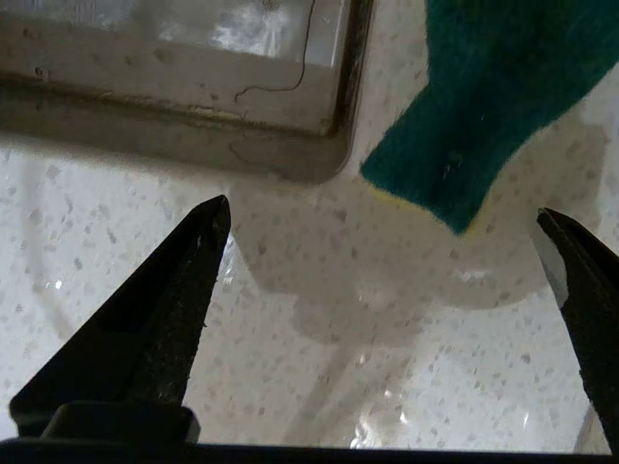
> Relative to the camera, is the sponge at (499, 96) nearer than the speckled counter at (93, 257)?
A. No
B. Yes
B
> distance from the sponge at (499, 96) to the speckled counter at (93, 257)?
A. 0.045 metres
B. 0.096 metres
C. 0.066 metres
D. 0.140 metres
D
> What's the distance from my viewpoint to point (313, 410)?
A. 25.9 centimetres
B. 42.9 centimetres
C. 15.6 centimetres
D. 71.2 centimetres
C
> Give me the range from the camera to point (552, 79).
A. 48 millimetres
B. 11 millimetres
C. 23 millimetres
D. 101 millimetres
D
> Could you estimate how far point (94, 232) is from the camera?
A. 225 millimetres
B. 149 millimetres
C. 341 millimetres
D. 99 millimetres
B
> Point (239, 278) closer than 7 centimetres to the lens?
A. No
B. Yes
A
